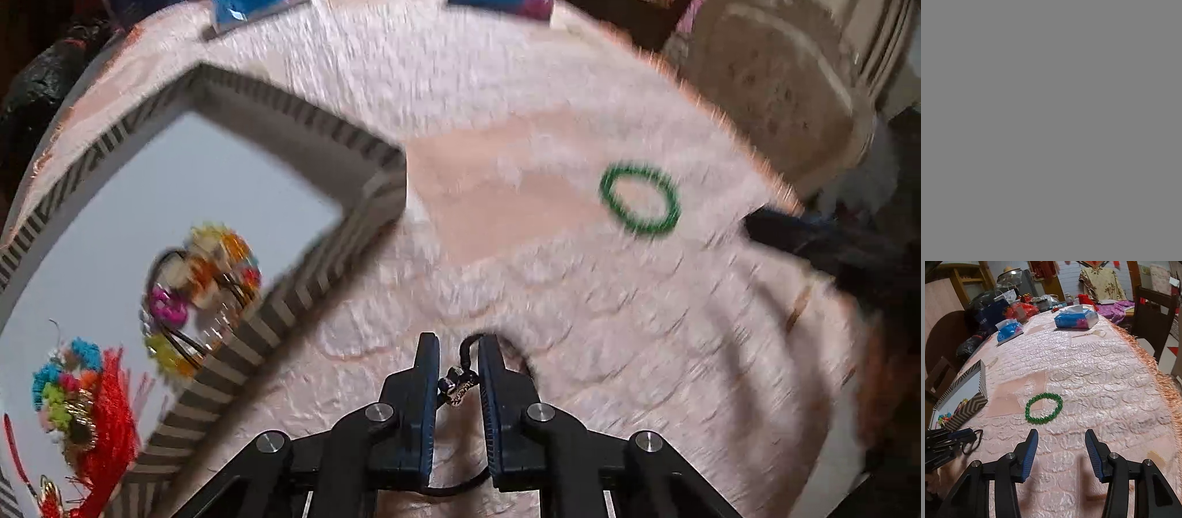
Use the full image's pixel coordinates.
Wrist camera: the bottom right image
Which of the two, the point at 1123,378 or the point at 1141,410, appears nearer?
the point at 1141,410

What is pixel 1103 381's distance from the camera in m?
0.196

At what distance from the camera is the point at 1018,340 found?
0.472 metres

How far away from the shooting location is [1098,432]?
14.4cm

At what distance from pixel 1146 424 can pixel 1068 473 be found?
12.2cm

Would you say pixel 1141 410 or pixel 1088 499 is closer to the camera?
pixel 1088 499

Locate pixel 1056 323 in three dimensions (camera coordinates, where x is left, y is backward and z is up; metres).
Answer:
(-0.007, -0.412, 0.251)

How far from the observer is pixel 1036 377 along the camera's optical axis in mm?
257

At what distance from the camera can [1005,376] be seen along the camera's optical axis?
0.304m

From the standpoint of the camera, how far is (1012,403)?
0.228m

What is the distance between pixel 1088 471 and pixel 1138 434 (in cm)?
8.0

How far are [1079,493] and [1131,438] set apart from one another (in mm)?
95

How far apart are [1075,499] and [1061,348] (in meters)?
0.316

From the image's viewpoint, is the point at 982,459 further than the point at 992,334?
No

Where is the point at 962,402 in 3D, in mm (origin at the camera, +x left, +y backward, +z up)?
(268, -282, -29)

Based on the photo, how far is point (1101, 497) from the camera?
8.7 cm

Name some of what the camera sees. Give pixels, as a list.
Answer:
- black cord (974, 443)
- green bead bracelet (1044, 408)

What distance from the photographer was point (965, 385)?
14.93 inches
